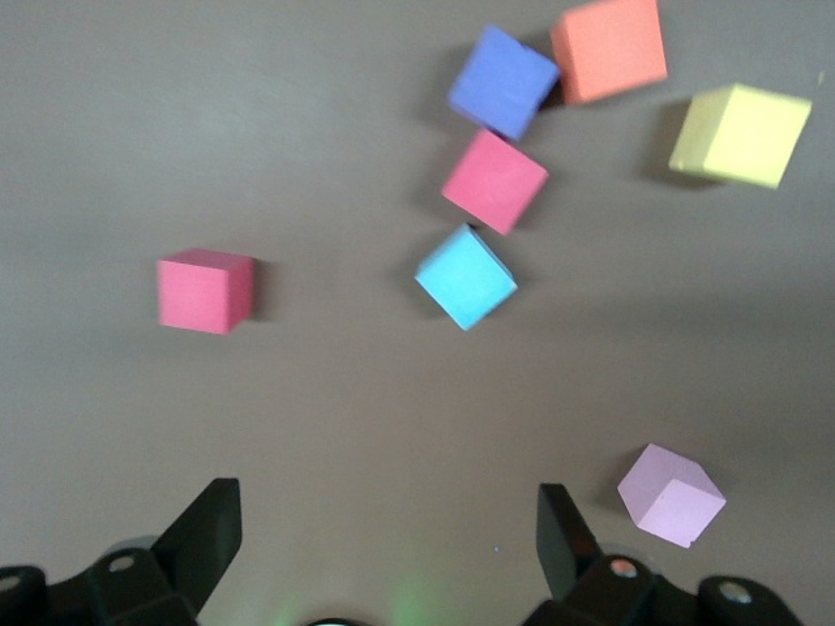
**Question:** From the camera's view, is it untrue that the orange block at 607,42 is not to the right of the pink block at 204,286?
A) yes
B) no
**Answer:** A)

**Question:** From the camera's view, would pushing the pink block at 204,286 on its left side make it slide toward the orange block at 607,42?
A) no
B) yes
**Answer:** B)

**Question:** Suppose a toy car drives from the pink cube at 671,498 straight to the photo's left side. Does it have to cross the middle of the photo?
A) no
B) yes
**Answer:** B)

